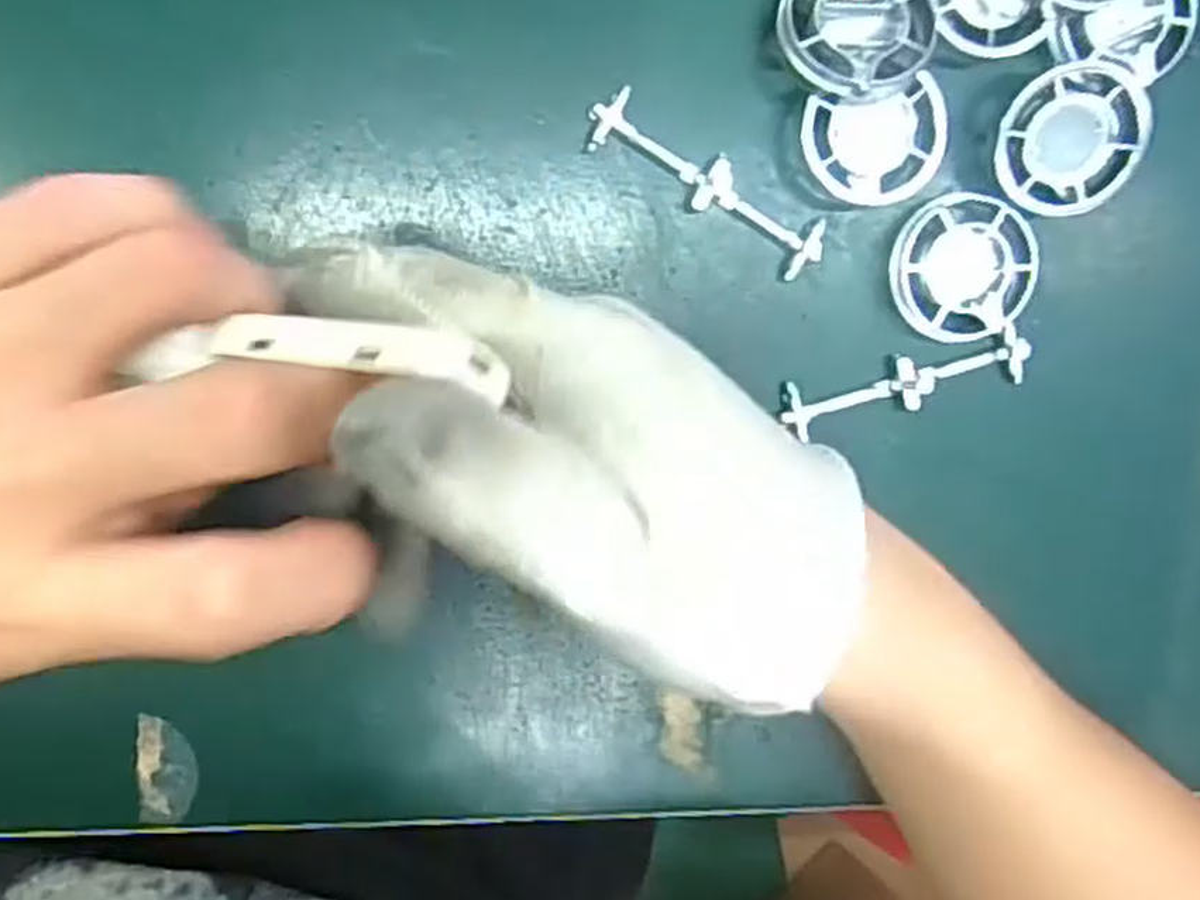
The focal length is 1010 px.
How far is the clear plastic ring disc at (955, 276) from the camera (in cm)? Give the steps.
Edges: (887, 268), (1040, 268)
True size: about 4.2 cm
Size in pixels = 1040 - 887 = 153 px
Distance from the camera = focal length * true size / size in pixels = 1010 * 4.2 / 153 = 27.7 cm
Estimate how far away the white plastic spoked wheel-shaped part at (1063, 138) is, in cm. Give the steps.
Edges: (995, 137), (1150, 136)
True size: about 4.1 cm
Size in pixels = sqrt((1150 - 995)^2 + (137 - 136)^2) = 155 px
Distance from the camera = focal length * true size / size in pixels = 1010 * 4.1 / 155 = 26.7 cm
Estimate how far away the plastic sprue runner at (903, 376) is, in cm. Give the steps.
Edges: (776, 416), (1031, 351)
True size: about 7.3 cm
Size in pixels = sqrt((1031 - 776)^2 + (416 - 351)^2) = 263 px
Distance from the camera = focal length * true size / size in pixels = 1010 * 7.3 / 263 = 28.0 cm
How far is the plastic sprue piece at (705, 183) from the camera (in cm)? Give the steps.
Edges: (591, 108), (818, 261)
True size: about 7.3 cm
Size in pixels = sqrt((818 - 591)^2 + (261 - 108)^2) = 274 px
Distance from the camera = focal length * true size / size in pixels = 1010 * 7.3 / 274 = 26.9 cm
